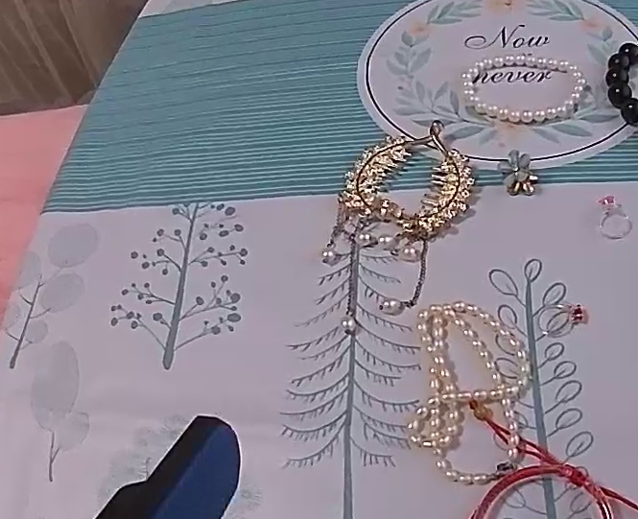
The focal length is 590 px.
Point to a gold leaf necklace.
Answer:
(379, 180)

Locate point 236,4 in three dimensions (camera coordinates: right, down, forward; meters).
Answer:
(-0.083, -0.225, 0.494)

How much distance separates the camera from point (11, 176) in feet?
2.153

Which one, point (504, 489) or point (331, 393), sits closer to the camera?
point (504, 489)

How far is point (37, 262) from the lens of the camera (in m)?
0.376

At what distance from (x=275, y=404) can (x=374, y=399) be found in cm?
4.8

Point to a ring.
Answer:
(613, 219)

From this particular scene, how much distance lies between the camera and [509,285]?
0.908ft

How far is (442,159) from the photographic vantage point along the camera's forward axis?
1.077 ft

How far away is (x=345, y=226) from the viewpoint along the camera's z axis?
32.3 cm

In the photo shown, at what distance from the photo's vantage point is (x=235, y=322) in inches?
12.08

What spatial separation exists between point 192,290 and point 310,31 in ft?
0.760

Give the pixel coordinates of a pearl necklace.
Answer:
[455,372]

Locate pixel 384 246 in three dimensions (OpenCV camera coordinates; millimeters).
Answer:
(34, -7, 309)

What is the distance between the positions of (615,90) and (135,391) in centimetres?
32.8

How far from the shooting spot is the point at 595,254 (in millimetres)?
273

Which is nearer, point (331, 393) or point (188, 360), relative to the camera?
point (331, 393)

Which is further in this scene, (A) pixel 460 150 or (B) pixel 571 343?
(A) pixel 460 150

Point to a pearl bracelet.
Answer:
[522, 115]

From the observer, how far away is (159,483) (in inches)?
3.66

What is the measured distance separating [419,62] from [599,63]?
0.406 ft
